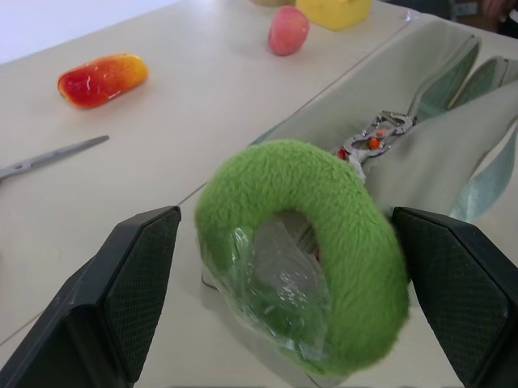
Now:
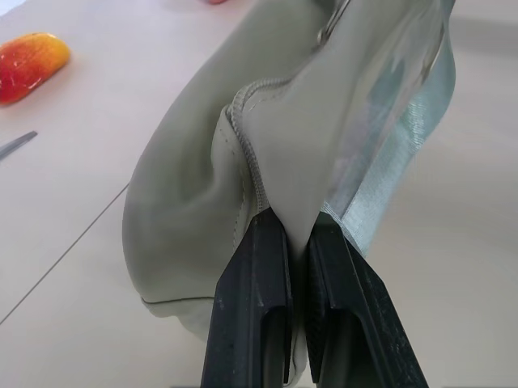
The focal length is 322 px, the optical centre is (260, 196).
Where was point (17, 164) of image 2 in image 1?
[89, 161]
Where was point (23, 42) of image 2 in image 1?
[114, 59]
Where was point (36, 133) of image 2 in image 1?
[108, 137]
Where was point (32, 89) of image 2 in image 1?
[110, 99]
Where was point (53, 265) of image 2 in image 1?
hidden
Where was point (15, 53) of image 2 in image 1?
[107, 67]
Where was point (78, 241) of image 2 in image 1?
hidden
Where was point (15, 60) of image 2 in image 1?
[105, 72]
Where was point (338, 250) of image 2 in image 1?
on the gripper
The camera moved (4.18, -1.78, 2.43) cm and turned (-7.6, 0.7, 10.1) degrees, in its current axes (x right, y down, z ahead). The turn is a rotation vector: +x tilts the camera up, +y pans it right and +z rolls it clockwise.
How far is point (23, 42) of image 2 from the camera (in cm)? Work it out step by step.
Same point in image 1: (114, 59)
Lens distortion: too large to triangulate
Depth ≈ 34.8 cm
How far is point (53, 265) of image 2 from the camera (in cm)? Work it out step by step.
Same point in image 1: hidden, so can't triangulate
Depth ≈ 24.4 cm
